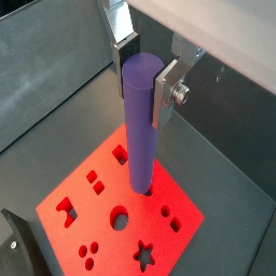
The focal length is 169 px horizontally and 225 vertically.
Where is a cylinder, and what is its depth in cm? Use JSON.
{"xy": [138, 130], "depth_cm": 14.2}
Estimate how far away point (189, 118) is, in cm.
45.1
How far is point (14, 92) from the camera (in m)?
0.441
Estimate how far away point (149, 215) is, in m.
0.316
